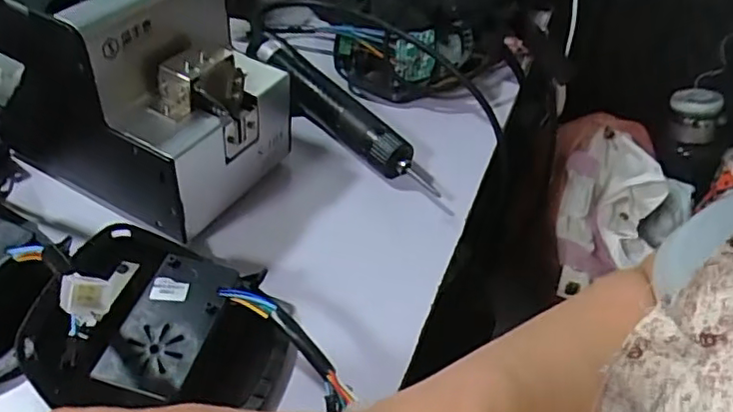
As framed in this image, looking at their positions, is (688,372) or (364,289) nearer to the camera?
(688,372)

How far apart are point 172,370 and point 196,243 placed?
126mm

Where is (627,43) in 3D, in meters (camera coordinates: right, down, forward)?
(0.378, -0.235, 0.878)

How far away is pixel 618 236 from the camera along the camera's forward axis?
2.317 ft

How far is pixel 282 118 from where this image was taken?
0.478 metres

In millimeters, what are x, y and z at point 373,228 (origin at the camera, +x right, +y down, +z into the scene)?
(6, 17, 457)

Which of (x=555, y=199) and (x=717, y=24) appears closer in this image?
(x=555, y=199)

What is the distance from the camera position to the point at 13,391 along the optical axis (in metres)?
0.333

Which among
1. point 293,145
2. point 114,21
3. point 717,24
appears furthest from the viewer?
point 717,24

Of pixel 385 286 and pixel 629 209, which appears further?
pixel 629 209

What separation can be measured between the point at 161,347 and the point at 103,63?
0.563ft

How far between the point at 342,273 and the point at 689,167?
2.156ft

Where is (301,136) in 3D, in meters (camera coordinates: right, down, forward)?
(-0.057, -0.061, 0.529)

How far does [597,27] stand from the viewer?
0.804m

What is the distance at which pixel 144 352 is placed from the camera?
320 millimetres

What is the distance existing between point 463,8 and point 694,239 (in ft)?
1.229

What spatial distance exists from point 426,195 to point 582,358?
22.8cm

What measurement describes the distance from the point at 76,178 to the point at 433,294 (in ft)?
0.892

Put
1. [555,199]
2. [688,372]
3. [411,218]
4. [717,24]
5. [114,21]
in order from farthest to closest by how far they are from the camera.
1. [717,24]
2. [555,199]
3. [411,218]
4. [114,21]
5. [688,372]

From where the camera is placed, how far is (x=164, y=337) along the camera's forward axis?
1.076ft

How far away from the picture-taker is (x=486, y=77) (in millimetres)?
610

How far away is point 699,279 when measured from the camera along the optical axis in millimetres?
208

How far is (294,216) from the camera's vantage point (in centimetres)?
45.7
